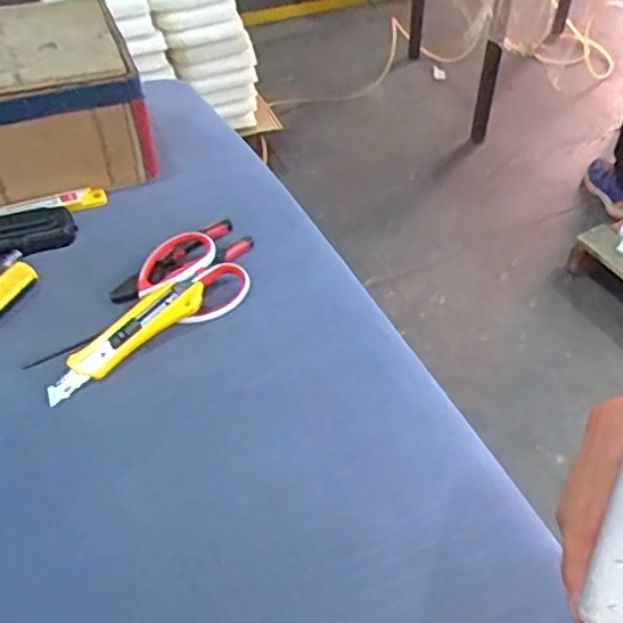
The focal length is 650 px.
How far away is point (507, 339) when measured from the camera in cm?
161.6

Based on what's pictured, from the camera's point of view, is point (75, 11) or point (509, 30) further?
point (509, 30)

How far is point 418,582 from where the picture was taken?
46.1 centimetres

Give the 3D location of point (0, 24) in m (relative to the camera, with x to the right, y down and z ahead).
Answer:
(-0.356, -0.325, 0.810)

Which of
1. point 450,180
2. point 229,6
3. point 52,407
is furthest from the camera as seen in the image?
point 450,180

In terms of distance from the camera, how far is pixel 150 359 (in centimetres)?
60.9

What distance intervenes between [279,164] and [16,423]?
169.5 cm

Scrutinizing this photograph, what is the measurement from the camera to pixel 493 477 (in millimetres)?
521

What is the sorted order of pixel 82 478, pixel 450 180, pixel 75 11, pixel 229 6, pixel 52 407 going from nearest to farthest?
pixel 82 478 < pixel 52 407 < pixel 75 11 < pixel 229 6 < pixel 450 180

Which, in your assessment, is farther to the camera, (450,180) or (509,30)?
(450,180)

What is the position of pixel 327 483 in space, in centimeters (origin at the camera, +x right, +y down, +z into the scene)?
(1.3, 13.9, 51.2)

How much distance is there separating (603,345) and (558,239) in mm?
589

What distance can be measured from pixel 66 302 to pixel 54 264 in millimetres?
56

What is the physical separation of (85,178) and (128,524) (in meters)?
0.50

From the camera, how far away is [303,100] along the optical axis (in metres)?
2.44

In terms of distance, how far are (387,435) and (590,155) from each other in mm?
1959

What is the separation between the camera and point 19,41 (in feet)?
2.59

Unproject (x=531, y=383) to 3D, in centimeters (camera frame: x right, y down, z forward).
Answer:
(52.8, 17.4, 153.3)

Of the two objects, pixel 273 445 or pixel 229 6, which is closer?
pixel 273 445

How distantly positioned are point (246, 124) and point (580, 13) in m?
1.29

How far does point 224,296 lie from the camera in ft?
2.19

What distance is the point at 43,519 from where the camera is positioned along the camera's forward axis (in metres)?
0.50

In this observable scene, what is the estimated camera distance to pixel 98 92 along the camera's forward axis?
0.72 m
